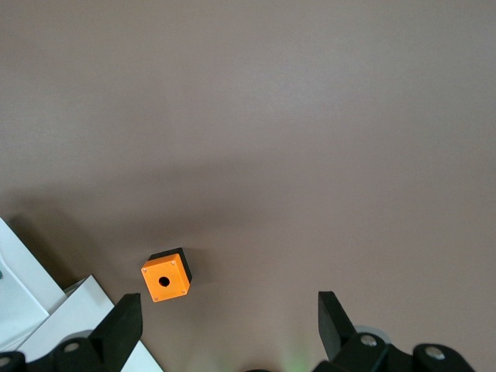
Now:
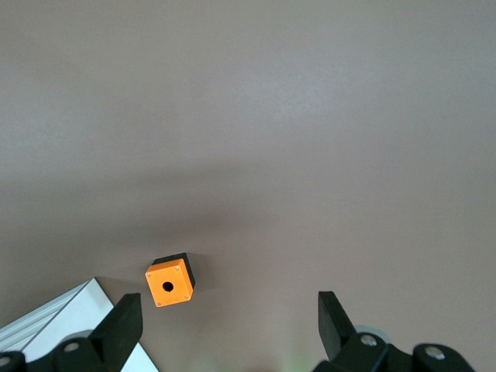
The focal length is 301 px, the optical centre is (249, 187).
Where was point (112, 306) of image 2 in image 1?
[112, 305]
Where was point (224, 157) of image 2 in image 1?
[217, 151]
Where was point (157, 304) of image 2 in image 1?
[154, 300]
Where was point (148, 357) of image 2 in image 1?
[148, 352]
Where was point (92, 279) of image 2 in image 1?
[89, 276]
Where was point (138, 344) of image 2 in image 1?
[138, 342]
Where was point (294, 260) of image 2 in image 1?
[290, 253]
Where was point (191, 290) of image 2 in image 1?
[187, 284]
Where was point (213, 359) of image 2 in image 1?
[212, 352]
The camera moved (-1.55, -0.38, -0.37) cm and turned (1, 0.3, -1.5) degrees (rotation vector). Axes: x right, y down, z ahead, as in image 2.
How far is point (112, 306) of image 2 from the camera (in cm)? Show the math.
In image 1: (112, 305)
Lens distortion: small
With the camera's turn undone = (112, 305) rotated by (-1, -0.3, 1.5) degrees = (106, 308)
Parallax in x = 106 − 112 = -6 px, too small to triangulate
Estimated depth ≈ 66.3 cm
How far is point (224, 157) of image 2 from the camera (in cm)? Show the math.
In image 1: (217, 151)
Lens distortion: small
With the camera's turn undone = (217, 151) rotated by (-1, -0.3, 1.5) degrees = (216, 155)
Parallax in x = 216 − 224 = -8 px, too small to triangulate
Estimated depth ≈ 60.0 cm
